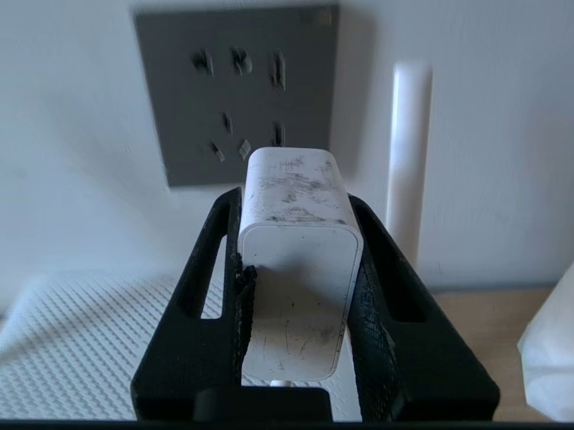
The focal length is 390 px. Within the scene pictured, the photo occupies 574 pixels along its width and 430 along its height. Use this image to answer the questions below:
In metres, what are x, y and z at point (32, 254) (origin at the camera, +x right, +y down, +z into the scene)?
(-0.159, 0.024, 0.230)

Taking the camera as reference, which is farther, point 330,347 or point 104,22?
point 104,22

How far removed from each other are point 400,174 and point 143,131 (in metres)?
0.127

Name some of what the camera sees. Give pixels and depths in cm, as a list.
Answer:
- white adapter [299, 251]: 9.2 cm
- router [70, 341]: 20.4 cm
- dark grey wall socket [238, 89]: 18.1 cm

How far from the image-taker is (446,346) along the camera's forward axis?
74mm

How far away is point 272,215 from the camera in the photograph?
3.61 inches

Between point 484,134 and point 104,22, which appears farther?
point 484,134

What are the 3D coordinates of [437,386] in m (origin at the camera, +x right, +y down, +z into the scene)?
(0.025, 0.029, 0.067)

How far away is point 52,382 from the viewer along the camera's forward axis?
185 millimetres

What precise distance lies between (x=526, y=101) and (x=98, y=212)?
244 mm

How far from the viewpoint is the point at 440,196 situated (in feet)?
0.804

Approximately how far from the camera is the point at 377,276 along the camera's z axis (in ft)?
0.298

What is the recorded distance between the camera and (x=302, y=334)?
105 mm

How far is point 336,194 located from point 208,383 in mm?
58

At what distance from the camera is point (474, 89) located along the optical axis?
0.677 feet

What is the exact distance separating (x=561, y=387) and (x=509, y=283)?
99 mm

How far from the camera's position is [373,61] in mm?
190

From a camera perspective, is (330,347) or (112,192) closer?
(330,347)
